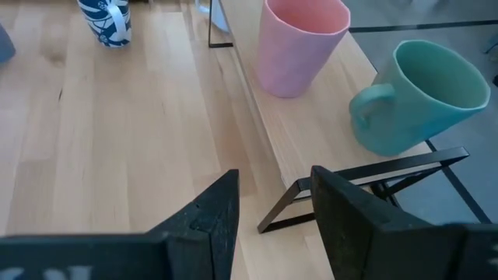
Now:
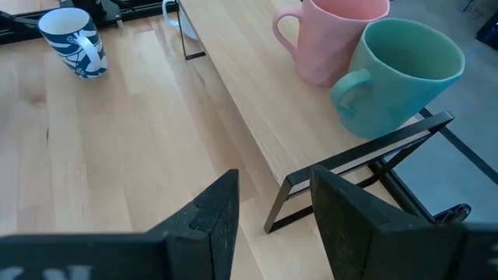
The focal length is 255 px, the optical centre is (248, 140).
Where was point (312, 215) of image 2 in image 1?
[308, 221]
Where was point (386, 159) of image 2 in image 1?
[389, 184]
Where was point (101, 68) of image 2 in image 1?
[124, 39]
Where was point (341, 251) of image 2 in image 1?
on the gripper
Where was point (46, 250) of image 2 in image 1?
on the gripper
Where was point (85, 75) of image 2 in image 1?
[108, 44]
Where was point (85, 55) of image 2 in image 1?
[113, 24]
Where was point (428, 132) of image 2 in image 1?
[439, 164]
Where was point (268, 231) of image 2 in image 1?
[261, 231]
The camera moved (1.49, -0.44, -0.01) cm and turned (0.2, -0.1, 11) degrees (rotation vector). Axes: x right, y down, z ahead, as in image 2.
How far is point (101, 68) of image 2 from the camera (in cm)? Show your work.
In image 1: (124, 39)
Lens distortion: small
With the camera's turn undone = (124, 39) rotated by (-0.2, 0.1, -11) degrees = (108, 66)
Parallax in x = 108 - 101 = 7 px, too small to triangulate
Depth by eye ≈ 50.1 cm
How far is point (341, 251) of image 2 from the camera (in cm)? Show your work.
In image 1: it moves with the camera, so can't triangulate
Depth by eye ≈ 7.8 cm
